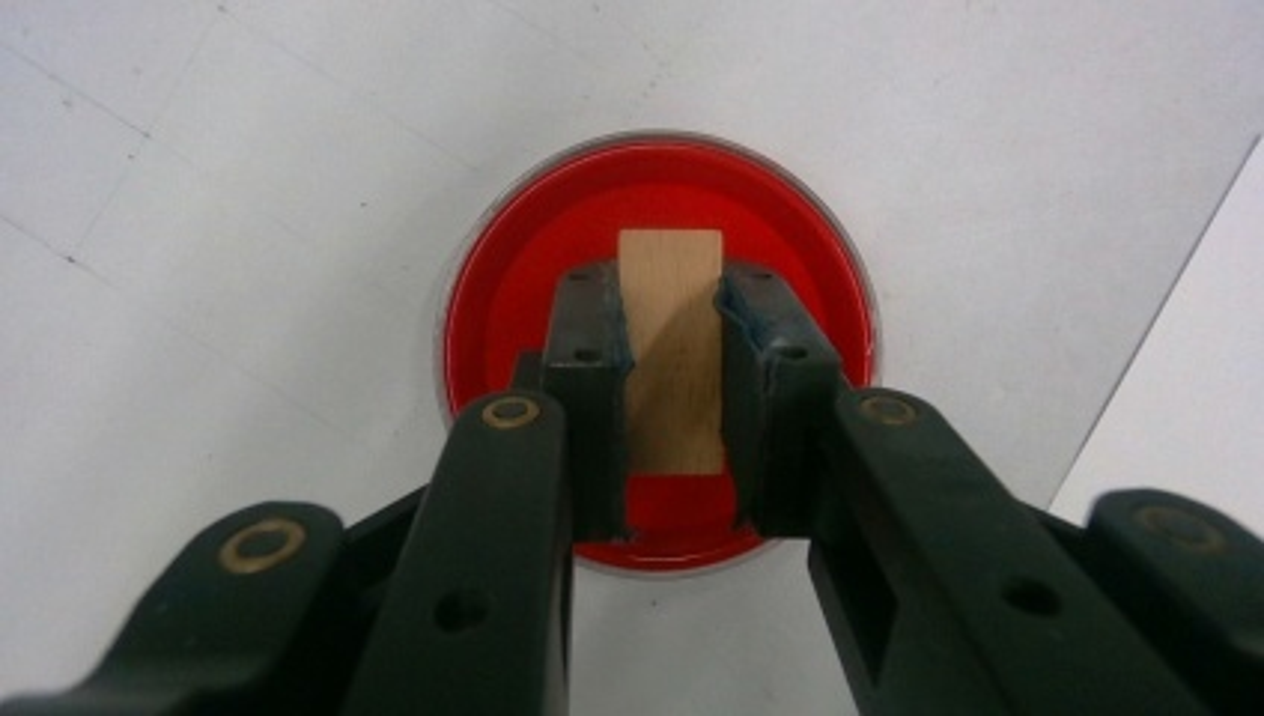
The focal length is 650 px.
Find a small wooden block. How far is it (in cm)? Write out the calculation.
Location: (669, 261)
Endpoints: (669, 230), (672, 472)
Size in the image = √((672 − 669)² + (472 − 230)²) = 242 px
Actual size ≈ 3.9 cm
Depth = focal length × actual size ÷ size in the image = 650 × 3.9 ÷ 242 = 10.5 cm
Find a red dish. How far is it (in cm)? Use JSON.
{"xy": [678, 180], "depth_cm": 11.6}
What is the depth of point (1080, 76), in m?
0.12
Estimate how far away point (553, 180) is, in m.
0.11
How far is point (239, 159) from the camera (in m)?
0.13
